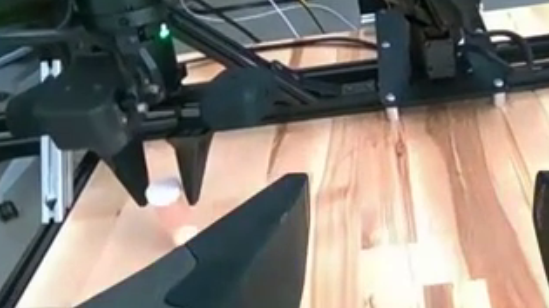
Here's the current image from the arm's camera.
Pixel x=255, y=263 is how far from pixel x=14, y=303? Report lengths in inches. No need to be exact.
About 18in apart.
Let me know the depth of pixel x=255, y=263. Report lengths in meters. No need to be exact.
I'd estimate 0.07m.
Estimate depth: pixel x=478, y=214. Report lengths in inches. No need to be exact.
Depth: 17in.
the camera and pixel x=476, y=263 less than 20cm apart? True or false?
False.
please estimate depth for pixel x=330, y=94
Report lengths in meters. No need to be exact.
The camera is 0.57m from pixel x=330, y=94.
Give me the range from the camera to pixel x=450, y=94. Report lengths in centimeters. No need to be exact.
53cm or so.
